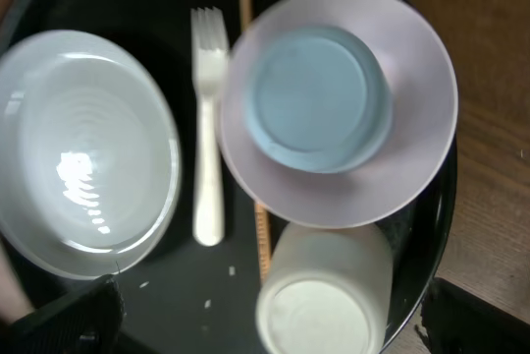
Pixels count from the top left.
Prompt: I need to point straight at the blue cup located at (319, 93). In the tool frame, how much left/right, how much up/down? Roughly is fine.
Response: Move 0.02 meters to the right and 0.05 meters up.

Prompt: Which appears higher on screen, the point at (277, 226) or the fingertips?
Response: In the image, the point at (277, 226) appears higher than the fingertips.

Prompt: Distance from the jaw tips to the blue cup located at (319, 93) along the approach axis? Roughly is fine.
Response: Estimated 0.06 meters.

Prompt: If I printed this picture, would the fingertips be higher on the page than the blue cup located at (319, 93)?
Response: No.

